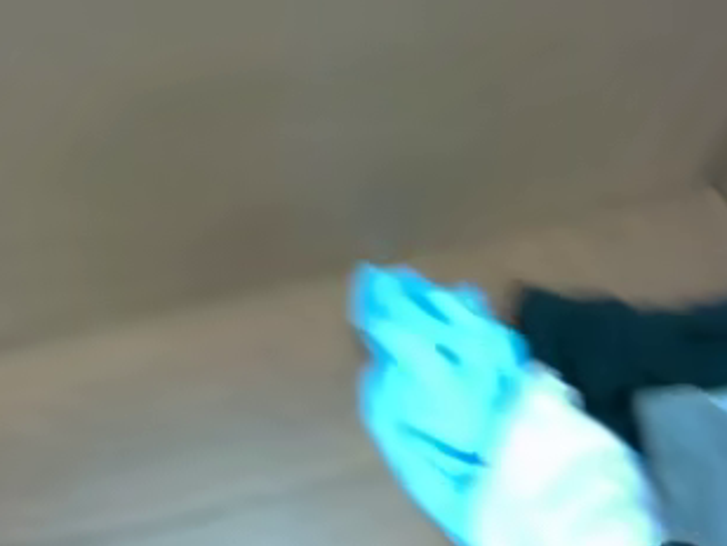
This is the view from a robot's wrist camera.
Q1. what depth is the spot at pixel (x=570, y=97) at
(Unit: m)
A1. 0.556

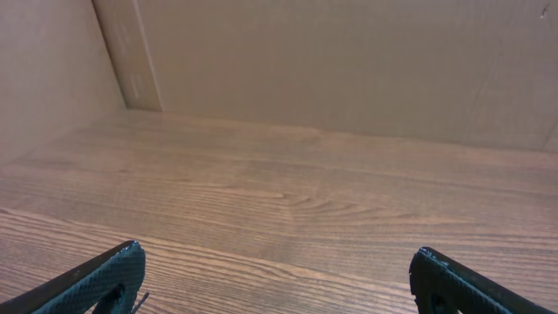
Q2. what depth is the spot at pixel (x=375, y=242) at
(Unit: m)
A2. 0.331

